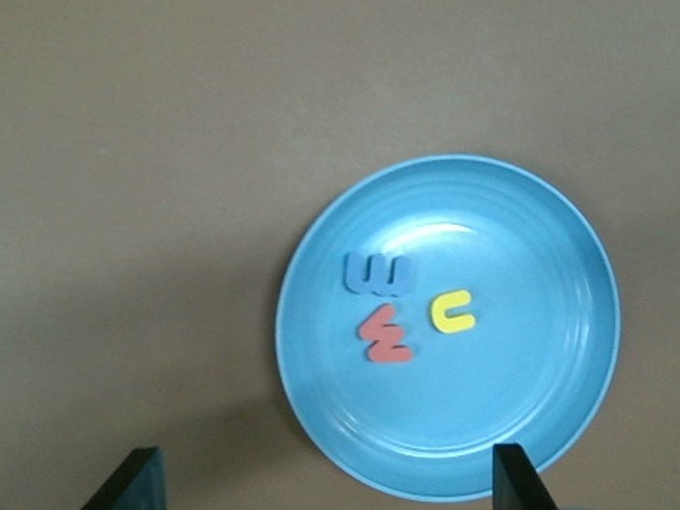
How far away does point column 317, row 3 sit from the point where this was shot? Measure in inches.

12.5 inches.

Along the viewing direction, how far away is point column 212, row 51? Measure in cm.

31.6 centimetres.

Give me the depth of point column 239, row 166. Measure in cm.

32.1 centimetres.

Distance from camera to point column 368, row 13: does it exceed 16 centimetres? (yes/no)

Yes.

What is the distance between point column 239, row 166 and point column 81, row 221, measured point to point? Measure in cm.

9.3 centimetres.

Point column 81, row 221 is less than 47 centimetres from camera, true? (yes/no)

Yes.

